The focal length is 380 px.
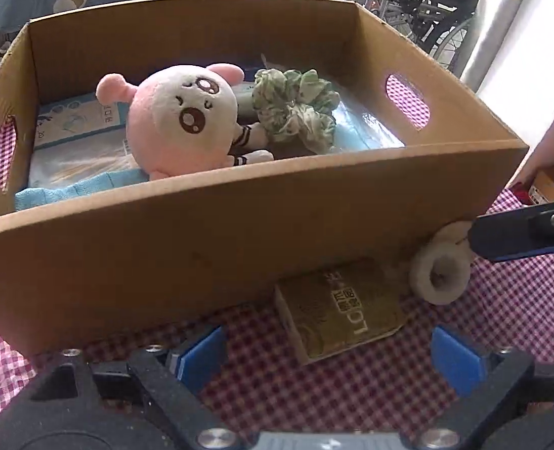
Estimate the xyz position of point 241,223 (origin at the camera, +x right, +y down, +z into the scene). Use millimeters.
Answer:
(-18, -1, 186)

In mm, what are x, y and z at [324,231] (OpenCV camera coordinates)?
(27, 4, 218)

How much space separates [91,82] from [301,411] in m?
0.377

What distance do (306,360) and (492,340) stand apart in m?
0.162

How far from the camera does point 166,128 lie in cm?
25.6

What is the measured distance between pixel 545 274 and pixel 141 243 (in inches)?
14.75

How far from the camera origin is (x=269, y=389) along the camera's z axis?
22.2 centimetres

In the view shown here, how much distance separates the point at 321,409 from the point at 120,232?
0.522 ft

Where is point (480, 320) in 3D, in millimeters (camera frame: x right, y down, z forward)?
(168, 80, 274)

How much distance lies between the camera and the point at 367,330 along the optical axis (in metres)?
0.227

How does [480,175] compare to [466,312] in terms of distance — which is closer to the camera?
[480,175]

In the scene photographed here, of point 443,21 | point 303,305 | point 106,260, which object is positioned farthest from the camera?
point 443,21

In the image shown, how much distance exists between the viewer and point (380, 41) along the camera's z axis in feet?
1.244

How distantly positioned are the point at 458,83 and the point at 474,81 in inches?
37.13

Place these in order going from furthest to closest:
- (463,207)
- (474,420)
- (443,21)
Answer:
(443,21)
(463,207)
(474,420)

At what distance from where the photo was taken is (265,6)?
372 millimetres

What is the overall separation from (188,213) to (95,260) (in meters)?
0.052

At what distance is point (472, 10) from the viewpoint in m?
1.064

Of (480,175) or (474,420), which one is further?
(480,175)

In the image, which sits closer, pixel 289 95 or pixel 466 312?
pixel 466 312

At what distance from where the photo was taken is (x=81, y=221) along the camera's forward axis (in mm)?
144

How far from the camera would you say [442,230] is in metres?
0.276

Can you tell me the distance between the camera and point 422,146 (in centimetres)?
20.2
